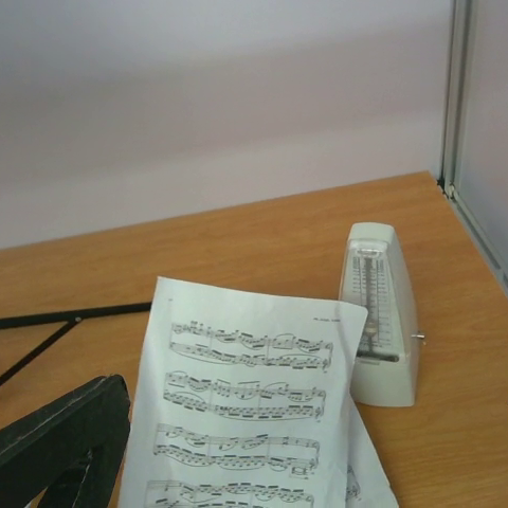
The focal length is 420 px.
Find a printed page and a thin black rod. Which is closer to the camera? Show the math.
Printed page: pixel (241, 407), depth ≈ 36.9 cm
Thin black rod: pixel (33, 320), depth ≈ 47.2 cm
Depths: 36.9 < 47.2
Closer to the camera: printed page
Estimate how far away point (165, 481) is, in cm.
36.4
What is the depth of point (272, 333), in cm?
37.0
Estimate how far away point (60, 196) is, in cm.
72.2
